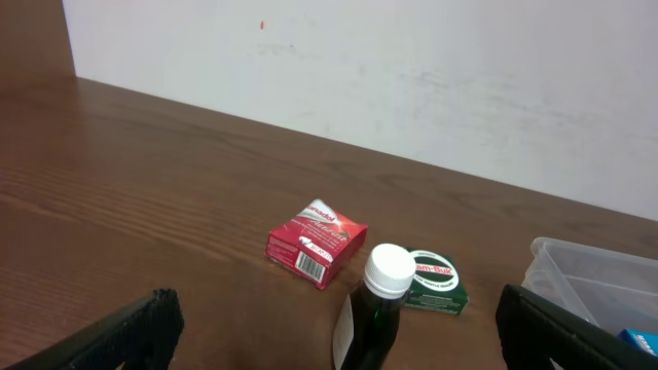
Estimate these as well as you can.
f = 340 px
[request] Pulling the green packet at (437,294) to centre it in the picture: is the trailing edge its right or left side?
[reply] right
[request] To centre the green packet at (437,294) by trimming the frame, which side should I trim, left or right?
[reply] left
[request] If one were laid flat on top of the other, which could completely hide the other from above, the white cap at (392,263) or the red box at (316,242)?
[reply] the red box
[request] Suppose a leash fixed at the camera lets a toy go as far as the bottle at (368,319) at most. Could the toy get to the green packet at (437,294)?
[reply] no
[request] If only a small patch of counter is free, is the white cap at (392,263) the better one to put there rather than the red box at (316,242)?
[reply] yes
